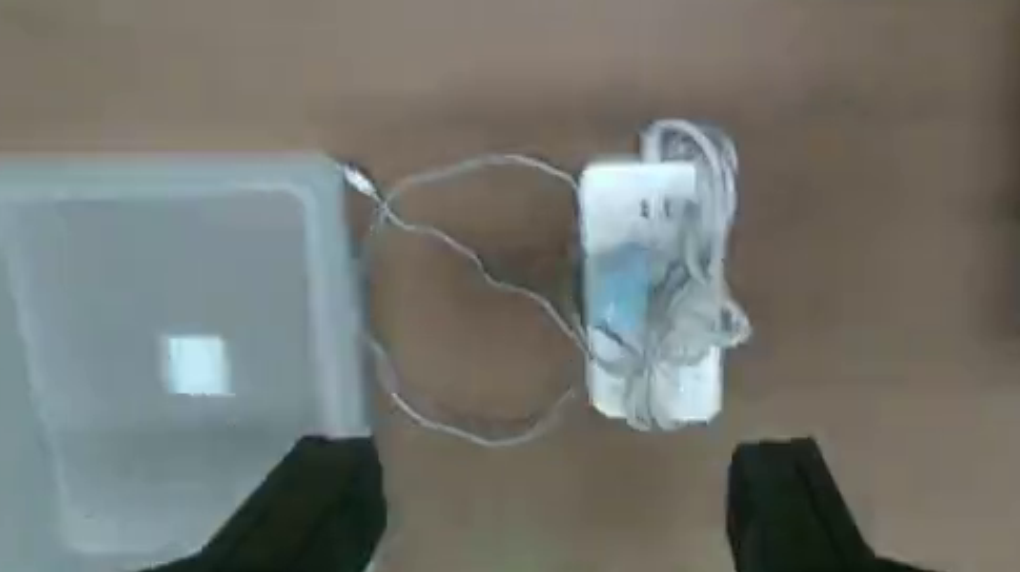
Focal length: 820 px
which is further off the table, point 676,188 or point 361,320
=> point 676,188
